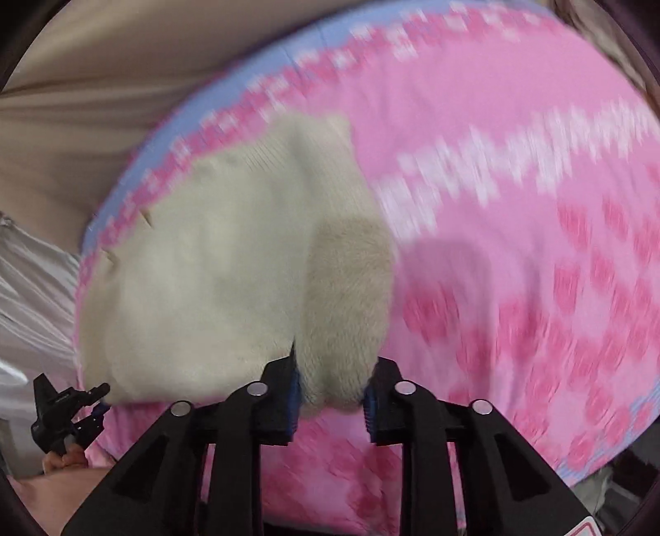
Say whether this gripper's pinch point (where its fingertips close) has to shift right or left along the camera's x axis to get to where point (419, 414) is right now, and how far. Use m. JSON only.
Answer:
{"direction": "right", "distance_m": 0.025}

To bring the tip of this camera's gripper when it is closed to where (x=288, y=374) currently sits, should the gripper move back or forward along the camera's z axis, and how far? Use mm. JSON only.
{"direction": "back", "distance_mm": 41}

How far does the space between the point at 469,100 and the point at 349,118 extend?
0.120 metres

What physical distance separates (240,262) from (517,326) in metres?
0.212

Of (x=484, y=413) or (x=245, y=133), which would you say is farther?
(x=245, y=133)

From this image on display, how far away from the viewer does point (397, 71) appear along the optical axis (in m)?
0.210

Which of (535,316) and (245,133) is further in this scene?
(245,133)

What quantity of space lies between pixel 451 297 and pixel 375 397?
3.73 inches

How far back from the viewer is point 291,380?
3.34 inches

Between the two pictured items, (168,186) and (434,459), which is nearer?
(434,459)

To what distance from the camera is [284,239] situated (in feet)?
0.633

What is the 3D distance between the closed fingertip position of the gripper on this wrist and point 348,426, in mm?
66

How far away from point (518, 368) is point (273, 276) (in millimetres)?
184

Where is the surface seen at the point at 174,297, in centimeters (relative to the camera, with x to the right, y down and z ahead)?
(-15.7, 2.1, 21.9)

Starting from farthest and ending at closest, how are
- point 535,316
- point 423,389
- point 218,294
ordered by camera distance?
point 218,294 → point 535,316 → point 423,389

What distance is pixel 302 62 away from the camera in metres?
0.281

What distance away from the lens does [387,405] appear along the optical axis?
0.240 ft

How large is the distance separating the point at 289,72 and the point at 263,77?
5.4 centimetres

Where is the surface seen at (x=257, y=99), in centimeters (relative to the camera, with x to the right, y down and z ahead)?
(-10.8, -25.7, 29.1)

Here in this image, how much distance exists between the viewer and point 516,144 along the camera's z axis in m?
0.146

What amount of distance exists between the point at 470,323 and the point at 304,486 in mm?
170

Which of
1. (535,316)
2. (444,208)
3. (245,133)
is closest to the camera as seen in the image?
(535,316)

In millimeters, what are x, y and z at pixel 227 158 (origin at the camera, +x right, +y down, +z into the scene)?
(-119, -135, 249)

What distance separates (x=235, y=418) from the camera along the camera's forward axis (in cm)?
6.3

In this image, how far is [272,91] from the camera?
282mm

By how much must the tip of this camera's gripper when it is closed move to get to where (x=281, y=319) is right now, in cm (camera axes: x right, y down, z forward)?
(-3.7, -0.6, 4.9)

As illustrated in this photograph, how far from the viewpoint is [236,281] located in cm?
20.2
